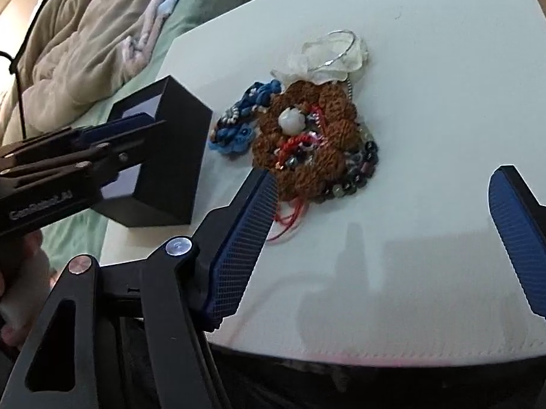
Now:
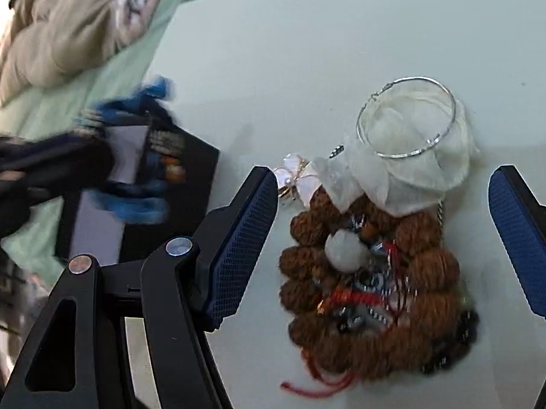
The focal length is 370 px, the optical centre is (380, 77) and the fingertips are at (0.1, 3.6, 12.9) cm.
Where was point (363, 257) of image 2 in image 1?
[302, 122]
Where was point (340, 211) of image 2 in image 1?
[286, 96]
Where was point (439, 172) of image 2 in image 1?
[343, 66]
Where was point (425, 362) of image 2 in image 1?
[345, 179]
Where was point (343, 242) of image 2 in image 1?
[289, 112]
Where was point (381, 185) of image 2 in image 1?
[309, 73]
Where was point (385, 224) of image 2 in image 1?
[312, 95]
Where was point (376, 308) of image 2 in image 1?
[311, 144]
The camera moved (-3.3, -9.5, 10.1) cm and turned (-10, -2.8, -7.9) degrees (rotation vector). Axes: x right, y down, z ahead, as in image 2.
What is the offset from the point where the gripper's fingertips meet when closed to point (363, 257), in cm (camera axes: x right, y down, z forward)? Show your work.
In image 1: (302, 122)
Lens distortion: too large to triangulate
Estimated depth ≈ 13.7 cm
Right of the camera ≈ -0.7 cm
Down from the camera ≈ 7.3 cm
From the fingertips = (right, down, depth) - fingertips = (-0.7, 7.3, 13.7) - (0.1, 3.6, 12.9) = (-0.8, 3.7, 0.8) cm
Between the fingers? no
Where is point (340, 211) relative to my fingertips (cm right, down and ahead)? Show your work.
In image 1: (286, 96)
Lens distortion: small
Corrected for the turn = (286, 96) rotated by (10, 2.8, 7.9) degrees = (307, 20)
Parallax in y = 20 - 211 = -191 px
Pixels from centre = 20 - 77 = -57 px
Depth = (focal length * move down - pixels from centre * move ahead) / parallax = (370 * (-9.5) - (-57) * 10.1) / (-191) = (-3515 - (-575.7)) / (-191) = -2939.3 / (-191) = 15.4 cm
Right of the camera ≈ -1.7 cm
Down from the camera ≈ 5.9 cm
From the fingertips = (right, down, depth) - fingertips = (-1.7, 5.9, 15.4) - (0.1, 3.6, 12.9) = (-1.8, 2.3, 2.5) cm
Between the fingers? no
